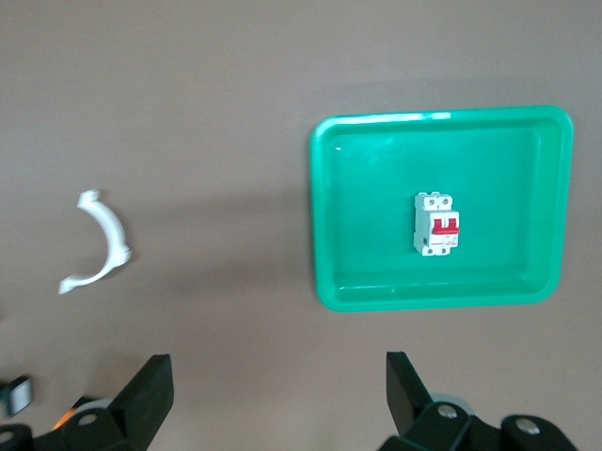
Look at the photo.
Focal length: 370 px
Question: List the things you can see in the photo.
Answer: Green tray, circuit breaker, curved white piece, black gripper fingers

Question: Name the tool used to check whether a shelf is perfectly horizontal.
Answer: A spirit level

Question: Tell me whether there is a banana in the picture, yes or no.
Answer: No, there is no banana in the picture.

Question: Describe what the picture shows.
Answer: A white circuit breaker with a red switch sits in a green tray on a greyish surface, with a curved white piece to the left and black gripper parts along the bottom edge.

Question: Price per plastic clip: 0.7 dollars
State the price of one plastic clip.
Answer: One plastic clip costs 0.7 dollars.

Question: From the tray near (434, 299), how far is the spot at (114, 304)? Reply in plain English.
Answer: It's about 46.4 cm.

